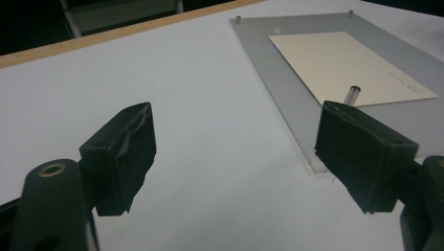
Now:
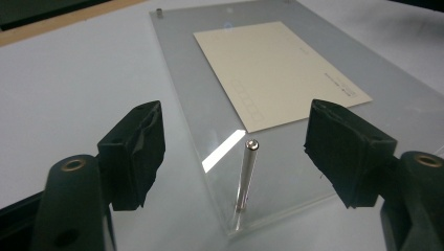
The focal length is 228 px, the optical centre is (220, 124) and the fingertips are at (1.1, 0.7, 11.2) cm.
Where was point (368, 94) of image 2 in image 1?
[432, 91]
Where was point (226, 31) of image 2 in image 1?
[297, 37]
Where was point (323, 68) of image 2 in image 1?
[387, 69]
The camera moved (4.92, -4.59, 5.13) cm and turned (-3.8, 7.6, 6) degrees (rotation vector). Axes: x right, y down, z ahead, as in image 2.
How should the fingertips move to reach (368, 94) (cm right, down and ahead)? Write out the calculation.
Match in image 1: (432, 91)
Lens distortion: small
Corrected for the turn = (432, 91) rotated by (3.8, -7.6, -6) degrees = (379, 61)
Parallax in y = 61 - 94 = -33 px
Pixels from centre = 61 - 124 = -63 px
Depth = (focal length * move down - pixels from centre * move ahead) / parallax = (228 * (-4.59) - (-63) * 5.13) / (-33) = (-1046.52 - (-323.19)) / (-33) = -723.33 / (-33) = 21.9 cm
Right of the camera: about 14.3 cm
Down from the camera: about -3.0 cm
From the fingertips = (right, down, depth) - fingertips = (14.3, -3.0, 21.9) - (1.1, 0.7, 11.2) = (13.2, -3.7, 10.7) cm
Between the fingers? no
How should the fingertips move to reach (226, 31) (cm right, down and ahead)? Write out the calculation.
Match in image 1: (297, 37)
Lens distortion: small
Corrected for the turn = (297, 37) rotated by (3.8, -7.6, -6) degrees = (256, 16)
Parallax in x = 256 - 226 = 30 px
Pixels from centre = 256 - 220 = 36 px
Depth = (focal length * move right - pixels from centre * move ahead) / parallax = (228 * 4.92 - 36 * 5.13) / 30 = (1121.76 - 184.68) / 30 = 937.08 / 30 = 31.2 cm
Right of the camera: about 0.8 cm
Down from the camera: about -12.9 cm
From the fingertips = (right, down, depth) - fingertips = (0.8, -12.9, 31.2) - (1.1, 0.7, 11.2) = (-0.3, -13.6, 20.0) cm
Between the fingers? no
